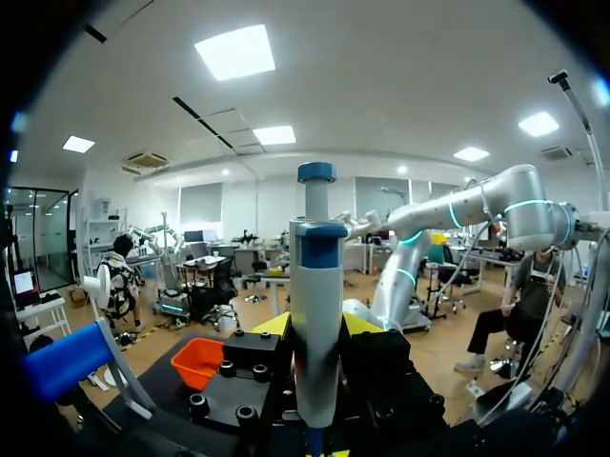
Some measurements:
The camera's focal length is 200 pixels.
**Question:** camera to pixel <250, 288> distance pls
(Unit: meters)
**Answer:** Approximately 3.60 m.

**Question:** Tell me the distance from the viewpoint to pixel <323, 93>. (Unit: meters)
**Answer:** Depth: 1.82 m.

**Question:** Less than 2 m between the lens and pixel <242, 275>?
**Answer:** No

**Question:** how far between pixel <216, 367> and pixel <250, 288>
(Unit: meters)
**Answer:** Best guess: 3.31 m.

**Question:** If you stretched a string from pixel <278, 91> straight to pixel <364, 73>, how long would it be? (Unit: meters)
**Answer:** I get 0.93 m.

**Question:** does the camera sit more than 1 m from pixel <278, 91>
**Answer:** Yes

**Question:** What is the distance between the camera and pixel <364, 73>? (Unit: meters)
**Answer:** Estimated at 1.42 m.

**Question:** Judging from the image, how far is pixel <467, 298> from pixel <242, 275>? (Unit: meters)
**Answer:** Approximately 4.17 m.

